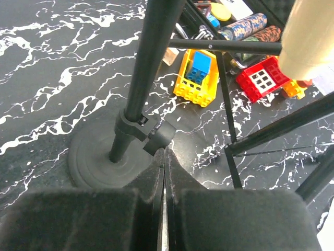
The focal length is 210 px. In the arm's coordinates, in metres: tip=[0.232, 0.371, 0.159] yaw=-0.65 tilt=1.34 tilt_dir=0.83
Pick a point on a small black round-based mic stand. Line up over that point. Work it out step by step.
Small black round-based mic stand: pixel (123, 133)
Going straight down, the gripper lands at: (128, 188)
Offset right in the picture ≈ -0.030 m
Offset up in the picture ≈ 0.016 m
Picture right, in the arm's axes = (cos(yaw), sin(yaw)) = (cos(-0.65), sin(-0.65)) = (0.796, -0.605)
Picture up, in the arm's axes = (-sin(yaw), cos(yaw)) = (0.605, 0.796)
Move = offset right · picture right + offset up · picture up = -0.030 · (0.796, -0.605) + 0.016 · (0.605, 0.796) = (-0.014, 0.031) m
New position = tip + move = (0.232, 0.371) + (-0.014, 0.031) = (0.218, 0.402) m
Length of the move = √((-0.014)² + 0.031²) = 0.034 m
Lined up to begin with (within 0.02 m)? 0.034 ≥ 0.02, so no
